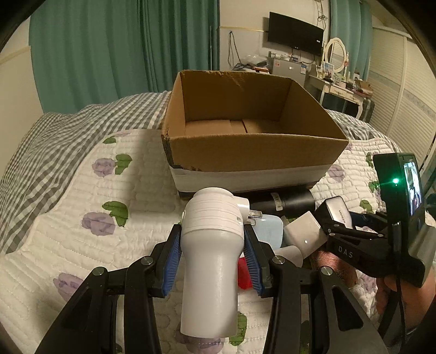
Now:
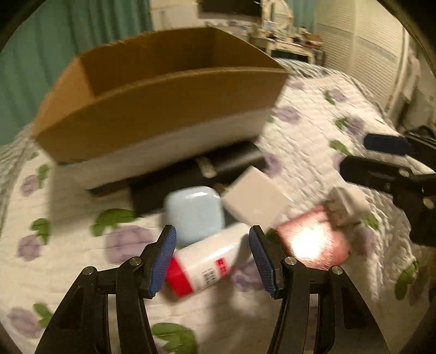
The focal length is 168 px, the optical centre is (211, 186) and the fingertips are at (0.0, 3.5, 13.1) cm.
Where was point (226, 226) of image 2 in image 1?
[283, 246]
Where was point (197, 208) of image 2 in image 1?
[269, 230]
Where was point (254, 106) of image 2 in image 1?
[318, 163]
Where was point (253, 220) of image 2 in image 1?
[303, 246]
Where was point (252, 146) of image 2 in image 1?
[309, 193]
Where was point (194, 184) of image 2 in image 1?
[271, 213]
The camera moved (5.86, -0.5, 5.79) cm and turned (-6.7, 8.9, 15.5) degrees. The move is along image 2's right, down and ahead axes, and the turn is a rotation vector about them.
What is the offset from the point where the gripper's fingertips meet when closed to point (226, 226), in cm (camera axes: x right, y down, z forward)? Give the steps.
Match in image 1: (283, 246)
Lens distortion: too large to triangulate
Depth ≈ 14.6 cm
Right of the camera = (x - centre x) × depth / focal length = (226 - 211) × 14.6 / 168 = 1.3 cm
Down from the camera = (y - centre y) × depth / focal length = (226 - 186) × 14.6 / 168 = 3.5 cm
Offset = (right, down, depth) - fingertips = (1.3, 3.5, 14.6) - (0.0, 3.5, 13.1) = (1.3, 0.0, 1.5) cm
If I closed now, would that point be between the fingertips? maybe
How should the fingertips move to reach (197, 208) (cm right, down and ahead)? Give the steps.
Match in image 1: (269, 230)
Lens distortion: too large to triangulate
Depth ≈ 14.0 cm
Right of the camera = (x - centre x) × depth / focal length = (197 - 211) × 14.0 / 168 = -1.2 cm
Down from the camera = (y - centre y) × depth / focal length = (208 - 186) × 14.0 / 168 = 1.8 cm
Offset = (right, down, depth) - fingertips = (-1.2, 1.8, 14.0) - (0.0, 3.5, 13.1) = (-1.2, -1.7, 0.9) cm
If I closed now, would that point be between the fingertips? maybe
